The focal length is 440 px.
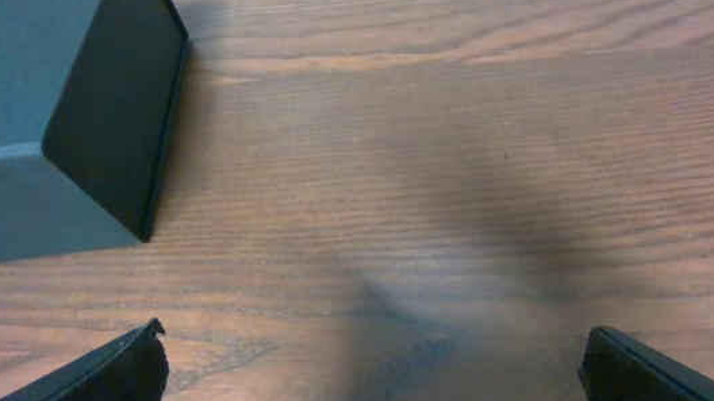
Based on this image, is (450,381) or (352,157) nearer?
(450,381)

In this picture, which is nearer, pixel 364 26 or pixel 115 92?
pixel 115 92

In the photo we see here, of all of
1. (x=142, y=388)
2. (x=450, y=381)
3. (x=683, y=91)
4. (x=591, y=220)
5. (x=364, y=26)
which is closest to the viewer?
(x=142, y=388)

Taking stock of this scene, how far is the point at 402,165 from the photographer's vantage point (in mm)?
249

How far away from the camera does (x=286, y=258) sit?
22.4 cm

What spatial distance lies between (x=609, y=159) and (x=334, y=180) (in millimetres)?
151

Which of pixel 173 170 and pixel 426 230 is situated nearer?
pixel 426 230

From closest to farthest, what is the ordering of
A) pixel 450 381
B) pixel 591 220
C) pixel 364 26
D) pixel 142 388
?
pixel 142 388
pixel 450 381
pixel 591 220
pixel 364 26

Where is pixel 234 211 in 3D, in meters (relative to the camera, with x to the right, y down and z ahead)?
(-0.067, 0.006, 0.244)

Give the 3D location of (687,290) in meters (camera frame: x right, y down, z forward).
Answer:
(0.149, 0.041, 0.191)

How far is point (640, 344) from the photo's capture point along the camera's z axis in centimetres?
8.0

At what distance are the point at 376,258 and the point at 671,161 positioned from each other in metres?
0.167

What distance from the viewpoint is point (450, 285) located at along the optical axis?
0.676ft

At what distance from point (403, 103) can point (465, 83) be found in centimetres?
4.3

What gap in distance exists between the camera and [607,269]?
201 mm

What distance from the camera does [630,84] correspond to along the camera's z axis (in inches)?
10.32

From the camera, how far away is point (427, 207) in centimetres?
23.1

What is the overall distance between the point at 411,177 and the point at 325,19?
0.163 meters

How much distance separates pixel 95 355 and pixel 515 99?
25.3cm

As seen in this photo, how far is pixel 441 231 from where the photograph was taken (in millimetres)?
223

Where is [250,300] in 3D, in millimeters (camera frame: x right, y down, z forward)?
(-51, 49, 214)

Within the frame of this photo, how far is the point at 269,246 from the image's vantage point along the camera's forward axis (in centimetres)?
23.0

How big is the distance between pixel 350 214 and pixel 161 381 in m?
0.148
